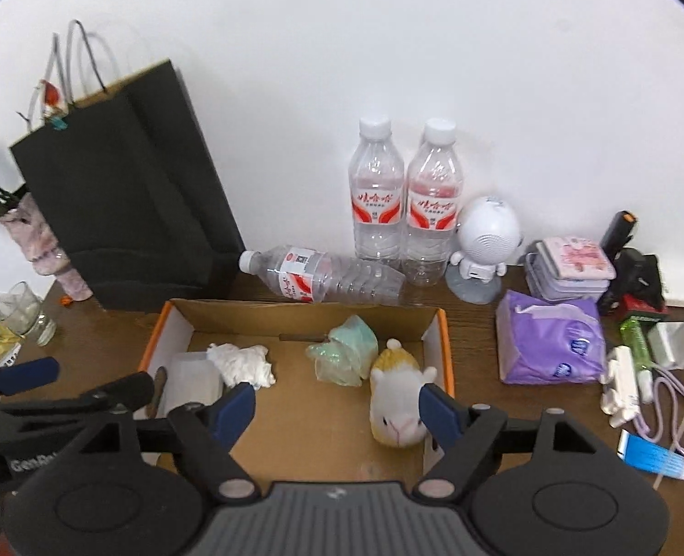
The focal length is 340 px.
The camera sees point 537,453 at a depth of 0.06 m.
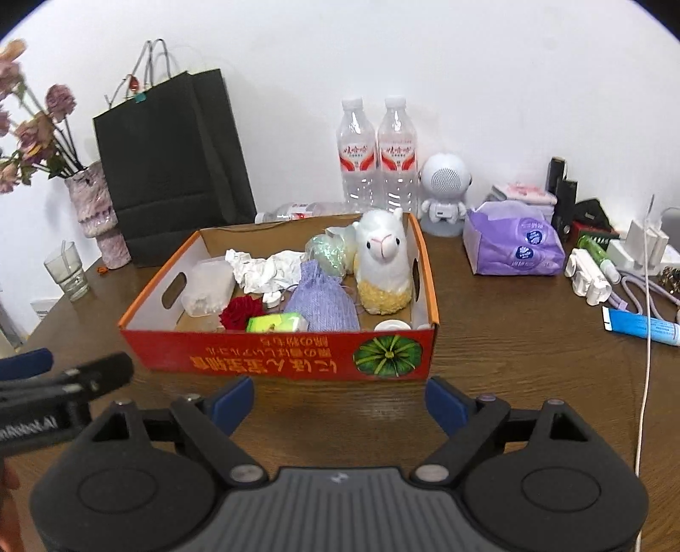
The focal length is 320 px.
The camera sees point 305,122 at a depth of 0.46 m.
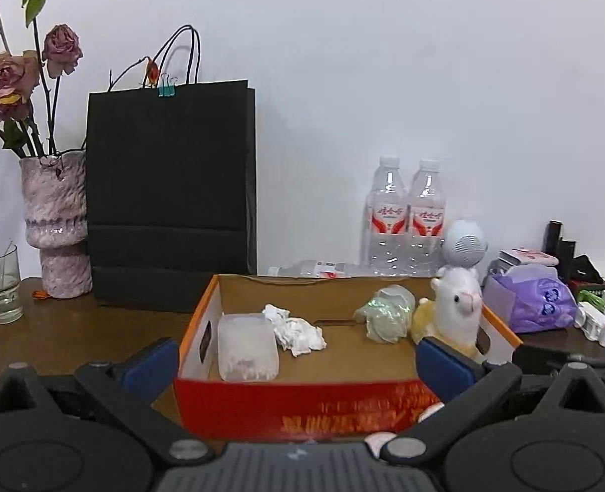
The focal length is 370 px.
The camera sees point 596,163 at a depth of 0.58 m.
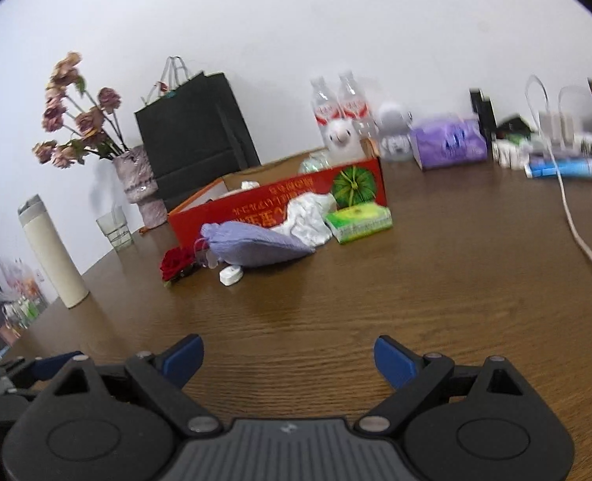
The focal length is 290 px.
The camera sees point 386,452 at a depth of 0.04 m.
